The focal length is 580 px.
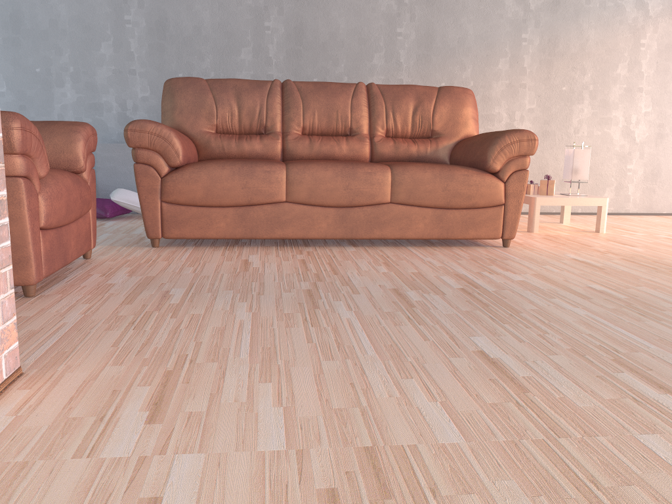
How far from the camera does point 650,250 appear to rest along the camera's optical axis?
3282 millimetres

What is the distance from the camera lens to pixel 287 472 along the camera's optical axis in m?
0.96

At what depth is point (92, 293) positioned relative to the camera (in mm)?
2080

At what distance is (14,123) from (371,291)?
1.32 m

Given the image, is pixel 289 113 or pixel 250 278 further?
pixel 289 113

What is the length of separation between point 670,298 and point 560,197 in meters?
1.81

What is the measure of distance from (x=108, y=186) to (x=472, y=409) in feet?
12.8

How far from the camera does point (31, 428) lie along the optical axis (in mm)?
1089

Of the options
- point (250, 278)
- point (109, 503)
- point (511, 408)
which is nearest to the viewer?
point (109, 503)

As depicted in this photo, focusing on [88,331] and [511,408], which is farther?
[88,331]

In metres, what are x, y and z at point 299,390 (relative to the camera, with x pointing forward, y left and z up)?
(1.28, 0.08, -0.31)

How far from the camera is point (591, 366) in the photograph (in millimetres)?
1465

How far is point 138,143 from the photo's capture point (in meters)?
2.91

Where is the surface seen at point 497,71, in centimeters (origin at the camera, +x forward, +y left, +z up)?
(481, -133, 150)

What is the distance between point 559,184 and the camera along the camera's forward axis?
5.05 metres

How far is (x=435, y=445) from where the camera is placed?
1054 mm

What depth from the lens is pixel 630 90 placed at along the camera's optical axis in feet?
16.3

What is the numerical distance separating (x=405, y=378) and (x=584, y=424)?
0.40 m

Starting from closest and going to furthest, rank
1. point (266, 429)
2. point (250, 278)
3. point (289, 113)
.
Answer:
1. point (266, 429)
2. point (250, 278)
3. point (289, 113)

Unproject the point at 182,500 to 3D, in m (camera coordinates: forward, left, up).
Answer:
(0.88, 0.23, -0.37)

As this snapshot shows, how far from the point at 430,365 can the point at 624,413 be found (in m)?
0.44

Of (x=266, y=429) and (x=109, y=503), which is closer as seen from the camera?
(x=109, y=503)

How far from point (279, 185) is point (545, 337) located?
5.65ft
